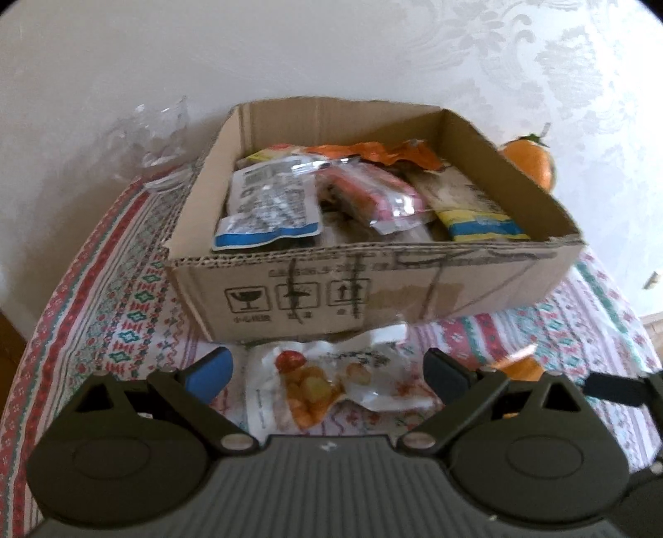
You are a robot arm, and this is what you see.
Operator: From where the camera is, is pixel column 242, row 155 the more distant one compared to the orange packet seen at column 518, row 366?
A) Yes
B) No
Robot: A
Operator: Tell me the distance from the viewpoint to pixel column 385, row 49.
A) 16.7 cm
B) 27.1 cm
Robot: B
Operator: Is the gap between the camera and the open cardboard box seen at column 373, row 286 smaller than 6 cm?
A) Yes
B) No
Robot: B
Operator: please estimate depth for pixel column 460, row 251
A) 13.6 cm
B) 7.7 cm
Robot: A
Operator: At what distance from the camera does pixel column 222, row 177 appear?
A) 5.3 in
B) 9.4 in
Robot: B
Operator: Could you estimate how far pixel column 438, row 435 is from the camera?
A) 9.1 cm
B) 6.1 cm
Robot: B
